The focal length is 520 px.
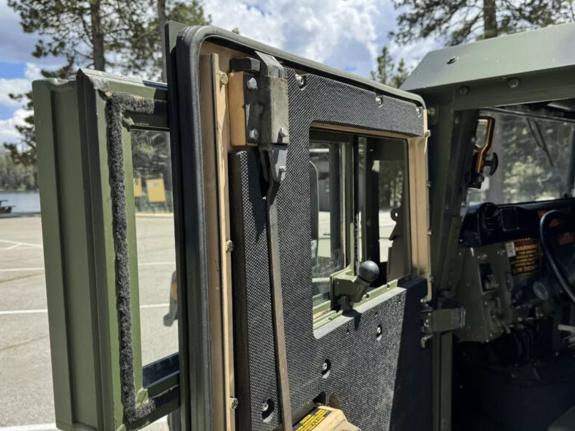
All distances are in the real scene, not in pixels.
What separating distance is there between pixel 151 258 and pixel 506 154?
206 centimetres

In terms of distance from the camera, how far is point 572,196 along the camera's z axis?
10.5 feet

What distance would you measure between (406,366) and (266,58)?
3.94ft

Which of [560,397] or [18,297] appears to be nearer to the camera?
[560,397]

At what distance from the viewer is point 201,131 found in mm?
991

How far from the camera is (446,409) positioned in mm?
2130

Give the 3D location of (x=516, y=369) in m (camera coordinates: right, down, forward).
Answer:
(1.25, 0.84, 2.81)

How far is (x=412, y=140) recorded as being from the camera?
191 cm

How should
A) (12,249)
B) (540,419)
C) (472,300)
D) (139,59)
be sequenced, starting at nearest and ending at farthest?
(472,300) → (540,419) → (12,249) → (139,59)

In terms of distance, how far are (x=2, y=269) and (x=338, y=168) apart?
950cm

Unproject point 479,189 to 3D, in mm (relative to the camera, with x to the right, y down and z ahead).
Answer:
(878, -117, 2380)

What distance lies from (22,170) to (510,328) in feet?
72.8

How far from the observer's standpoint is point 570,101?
251 cm

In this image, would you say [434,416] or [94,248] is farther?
[434,416]

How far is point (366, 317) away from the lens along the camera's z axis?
154 centimetres

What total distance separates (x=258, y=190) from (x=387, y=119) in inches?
26.8

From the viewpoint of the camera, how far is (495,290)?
2.39m

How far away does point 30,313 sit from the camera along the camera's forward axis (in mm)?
6380

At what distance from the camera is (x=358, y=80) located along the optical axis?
1.43m

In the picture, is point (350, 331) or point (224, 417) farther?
point (350, 331)

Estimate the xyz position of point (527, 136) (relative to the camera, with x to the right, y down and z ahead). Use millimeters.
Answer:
(1315, -433, 2850)

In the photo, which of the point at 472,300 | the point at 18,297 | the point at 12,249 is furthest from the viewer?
the point at 12,249

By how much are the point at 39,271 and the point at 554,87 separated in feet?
30.7
